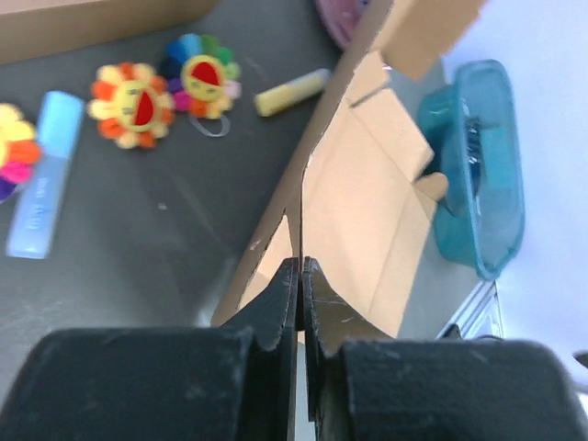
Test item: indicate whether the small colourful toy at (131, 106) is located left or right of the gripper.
left
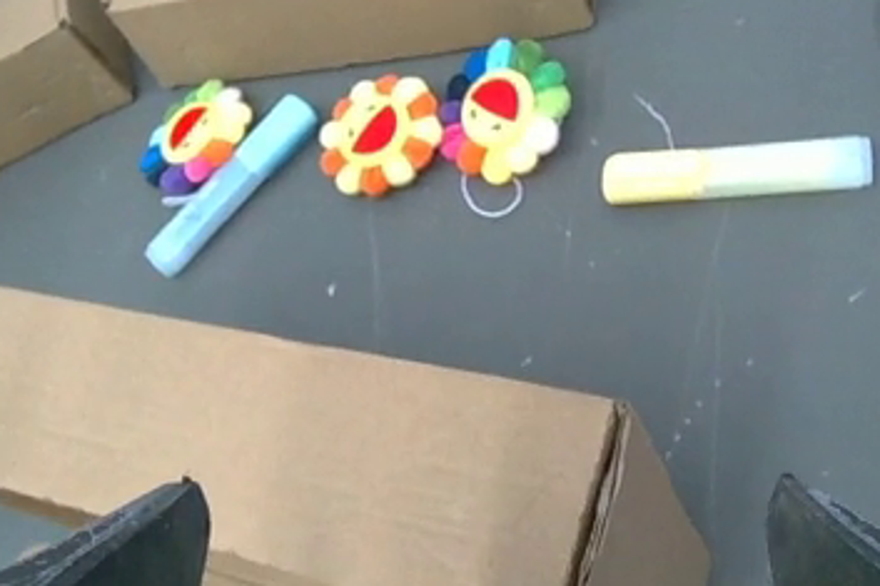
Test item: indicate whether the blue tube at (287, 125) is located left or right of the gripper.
left
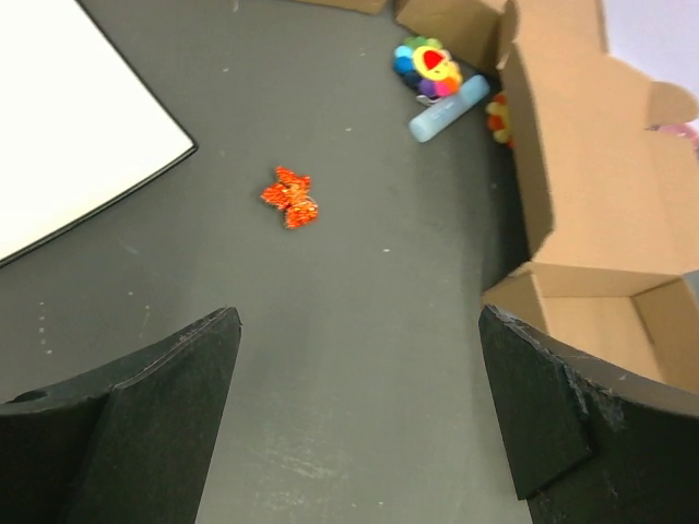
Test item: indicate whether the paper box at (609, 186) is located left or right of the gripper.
right
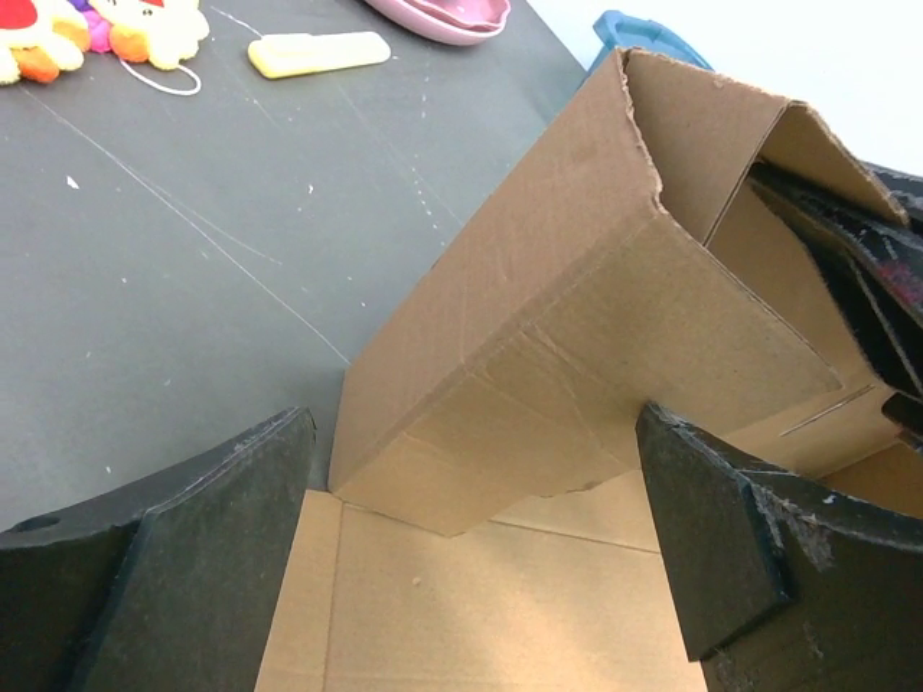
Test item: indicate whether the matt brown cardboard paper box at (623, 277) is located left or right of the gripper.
right
